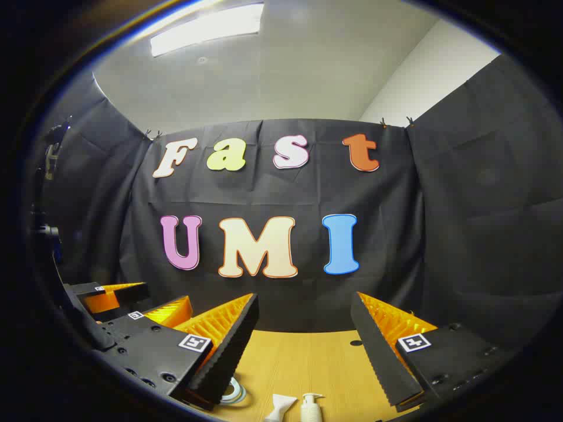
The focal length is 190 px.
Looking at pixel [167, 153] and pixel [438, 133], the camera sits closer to pixel [438, 133].
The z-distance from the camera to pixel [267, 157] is 998 mm.
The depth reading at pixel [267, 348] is 584 mm.
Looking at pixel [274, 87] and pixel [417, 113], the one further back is pixel [274, 87].
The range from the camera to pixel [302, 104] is 2101 mm.
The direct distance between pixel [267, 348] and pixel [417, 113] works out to 1998 mm.
